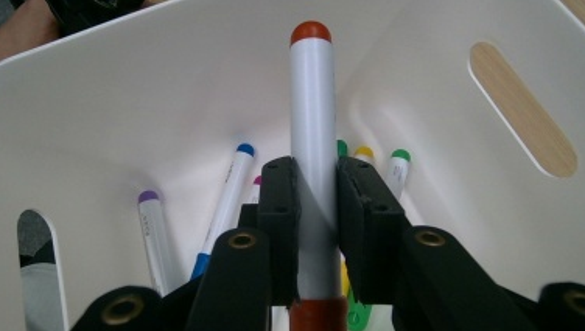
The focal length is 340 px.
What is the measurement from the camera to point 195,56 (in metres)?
0.180

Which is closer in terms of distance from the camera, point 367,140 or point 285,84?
point 285,84

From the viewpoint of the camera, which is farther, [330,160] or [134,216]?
[134,216]

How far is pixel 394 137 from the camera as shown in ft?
0.898

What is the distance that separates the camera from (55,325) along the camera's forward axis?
29.7 cm

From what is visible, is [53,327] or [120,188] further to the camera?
[53,327]

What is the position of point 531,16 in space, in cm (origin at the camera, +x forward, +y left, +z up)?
(15.4, -10.9, 6.8)

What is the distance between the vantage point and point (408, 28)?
0.214m

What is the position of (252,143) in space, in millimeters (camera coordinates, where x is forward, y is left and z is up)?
(270, 32, 17)

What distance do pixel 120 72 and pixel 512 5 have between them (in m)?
0.194

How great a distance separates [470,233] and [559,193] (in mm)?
77

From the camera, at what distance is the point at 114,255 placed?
0.218 m

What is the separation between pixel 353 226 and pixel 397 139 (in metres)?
0.203

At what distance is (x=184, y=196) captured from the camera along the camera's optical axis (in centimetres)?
26.3

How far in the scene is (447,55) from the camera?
0.207 m

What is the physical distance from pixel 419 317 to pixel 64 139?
0.196 m

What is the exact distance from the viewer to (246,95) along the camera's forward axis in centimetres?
22.6

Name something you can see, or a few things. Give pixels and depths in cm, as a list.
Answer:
- white bin [150, 90]: 18.8 cm
- red-capped marker [311, 120]: 11.0 cm
